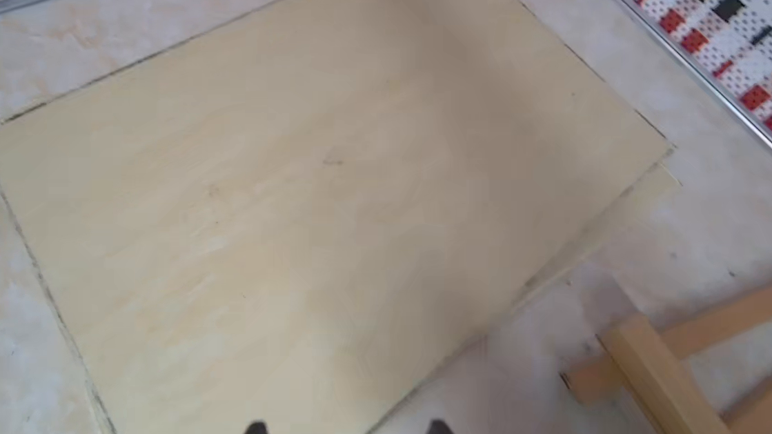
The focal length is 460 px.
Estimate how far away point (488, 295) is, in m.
0.32
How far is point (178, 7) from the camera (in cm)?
41.0
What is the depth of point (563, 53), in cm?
44.6
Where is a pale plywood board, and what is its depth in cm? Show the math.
Location: (290, 205)
Endpoints: (79, 348), (613, 95)
Size in pixels = √((613 − 79)² + (348 − 95)²) = 591 px
Physical size ≈ 46.4 cm
Distance from the camera = focal length × physical size ÷ size in pixels = 460 × 46.4 ÷ 591 = 36.1 cm
